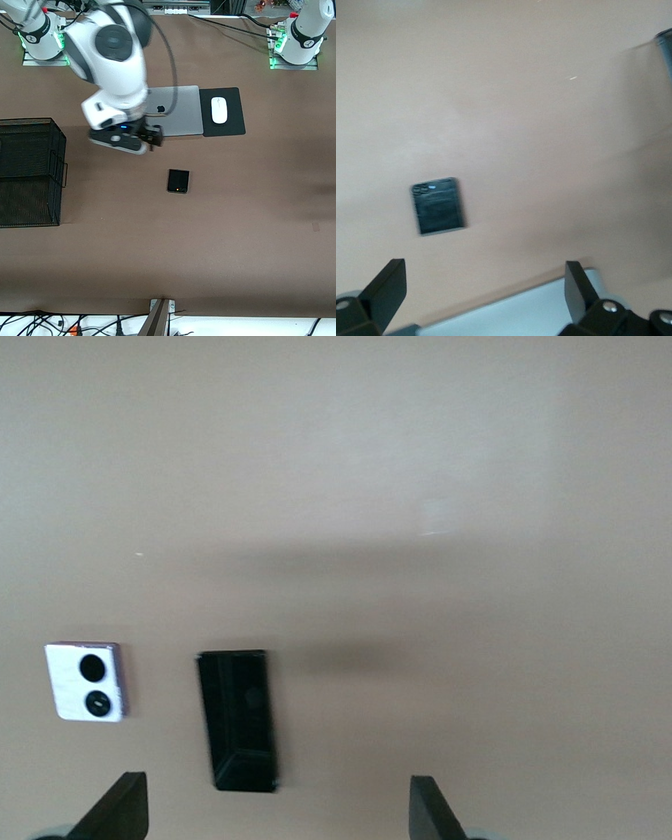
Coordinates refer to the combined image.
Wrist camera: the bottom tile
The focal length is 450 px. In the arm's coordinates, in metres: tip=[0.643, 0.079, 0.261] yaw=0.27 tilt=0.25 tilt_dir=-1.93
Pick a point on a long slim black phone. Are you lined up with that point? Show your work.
Long slim black phone: at (238, 719)
Going straight down, the gripper lands at: (339, 601)
Gap right in the picture ≈ -0.102 m
Gap up in the picture ≈ -0.122 m
Picture right, in the arm's axes = (cos(yaw), sin(yaw)) = (cos(0.27), sin(0.27)) = (0.964, 0.267)
Picture up, in the arm's axes = (-sin(yaw), cos(yaw)) = (-0.267, 0.964)
Move = gap right * picture right + gap up * picture up = -0.102 * (0.964, 0.267) + (-0.122) * (-0.267, 0.964) = (-0.066, -0.145) m
Target = tip + move = (0.643, 0.079) + (-0.066, -0.145) = (0.577, -0.066) m
Distance to move = sqrt((-0.066)^2 + (-0.145)^2) = 0.159 m
Lined up (within 0.02 m)? 0.159 >= 0.02, so no
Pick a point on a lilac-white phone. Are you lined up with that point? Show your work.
Lilac-white phone: at (86, 681)
Going straight down, the gripper lands at: (339, 601)
Gap right in the picture ≈ -0.263 m
Gap up in the picture ≈ -0.086 m
Picture right, in the arm's axes = (cos(yaw), sin(yaw)) = (cos(0.27), sin(0.27)) = (0.964, 0.267)
Picture up, in the arm's axes = (-sin(yaw), cos(yaw)) = (-0.267, 0.964)
Move = gap right * picture right + gap up * picture up = -0.263 * (0.964, 0.267) + (-0.086) * (-0.267, 0.964) = (-0.231, -0.153) m
Target = tip + move = (0.643, 0.079) + (-0.231, -0.153) = (0.412, -0.074) m
Distance to move = sqrt((-0.231)^2 + (-0.153)^2) = 0.277 m
Lined up (within 0.02 m)? 0.277 >= 0.02, so no
